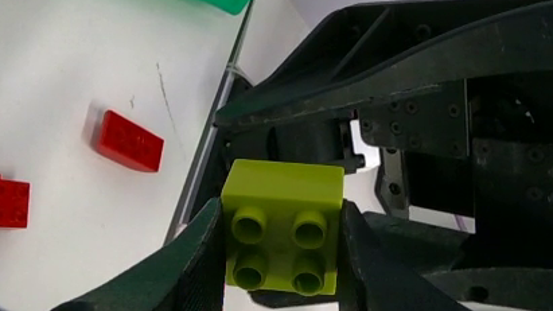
### Does the yellow-green lego located at 281,208 fail to be farther from the camera than the red lego located at 128,144?
yes

### Would moving the red lego located at 128,144 a bit to the right, as the camera sees it, bring it sideways closer to the yellow-green lego located at 281,208?
yes

### If I put my fingers on the right side of the red lego located at 128,144, from the camera's view, are they between the red lego located at 128,144 and the yellow-green lego located at 281,208?
yes

